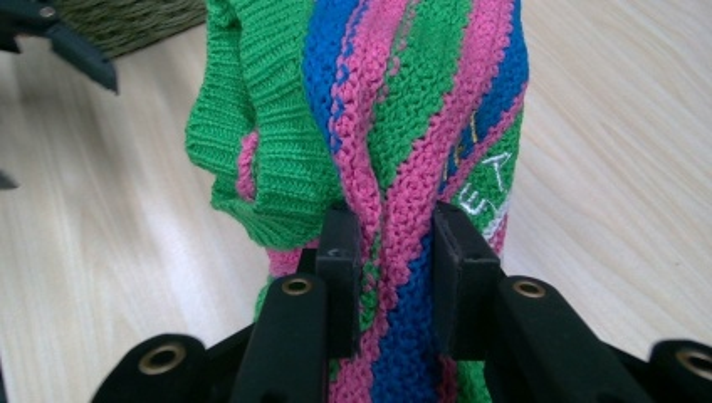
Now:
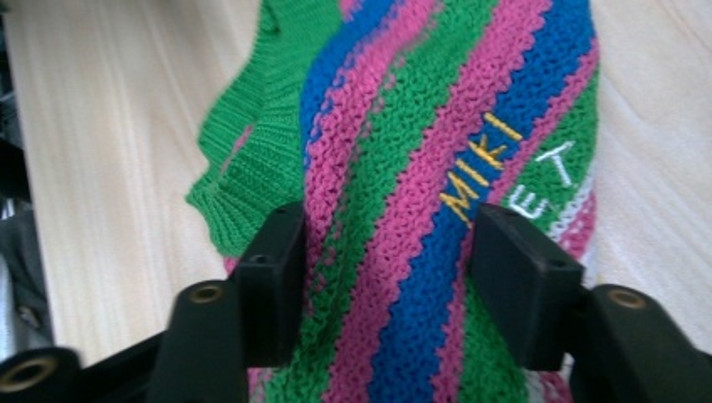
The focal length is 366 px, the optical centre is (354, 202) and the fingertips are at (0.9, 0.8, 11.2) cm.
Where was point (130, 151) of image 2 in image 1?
[64, 235]
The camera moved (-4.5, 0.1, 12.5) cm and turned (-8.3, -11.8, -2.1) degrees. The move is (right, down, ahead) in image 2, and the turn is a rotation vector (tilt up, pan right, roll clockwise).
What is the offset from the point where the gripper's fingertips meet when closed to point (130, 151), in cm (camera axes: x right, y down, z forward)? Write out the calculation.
Match in image 1: (64, 235)
Lens distortion: small
With the camera's turn undone = (64, 235) rotated by (8.3, 11.8, 2.1) degrees = (171, 173)
Disparity in x = 171 - 130 = 41 px
Pixels from centre = 171 - 354 = -183 px
Depth = (focal length * move right - pixels from centre * move ahead) / disparity = (366 * (-4.5) - (-183) * 12.5) / 41 = (-1647 - (-2287.5)) / 41 = 640.5 / 41 = 15.6 cm
Right of the camera ≈ -9.7 cm
Down from the camera ≈ -2.2 cm
From the fingertips = (right, down, depth) - fingertips = (-9.7, -2.2, 15.6) - (0.9, 0.8, 11.2) = (-10.6, -3.0, 4.4) cm
Would closing now pinch that exact spot? no
